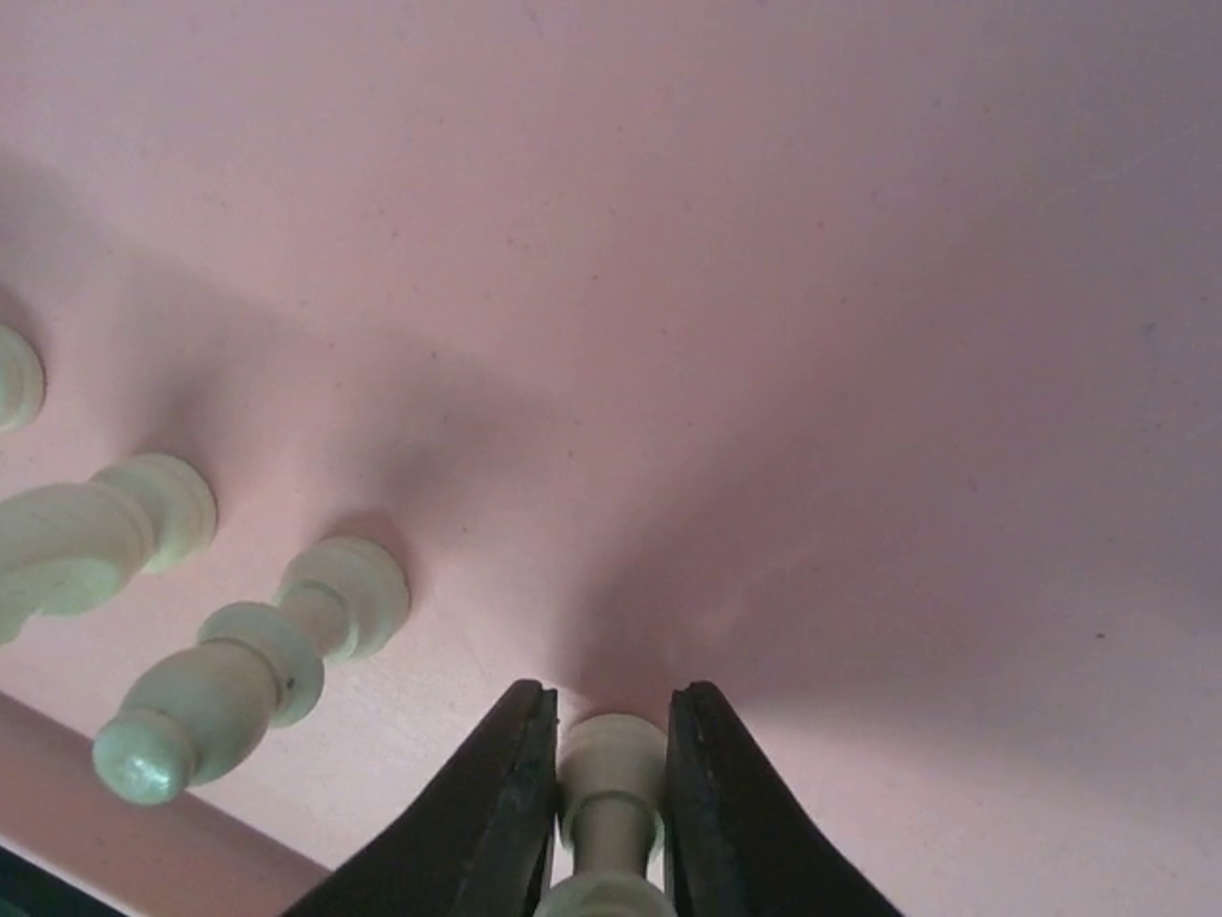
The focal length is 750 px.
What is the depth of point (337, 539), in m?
0.104
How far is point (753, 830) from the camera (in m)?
0.058
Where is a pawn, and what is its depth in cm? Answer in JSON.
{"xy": [201, 707], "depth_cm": 7.0}
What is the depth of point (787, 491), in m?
0.093
